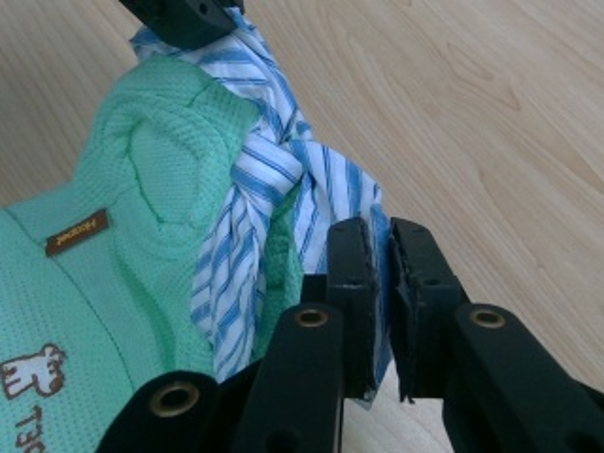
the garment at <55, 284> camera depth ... 7.6 in
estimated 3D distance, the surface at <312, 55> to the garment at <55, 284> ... 7.1 in
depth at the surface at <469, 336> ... 2.4 in
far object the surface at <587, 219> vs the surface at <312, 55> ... the surface at <312, 55>
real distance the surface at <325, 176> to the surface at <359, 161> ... 4.7 in
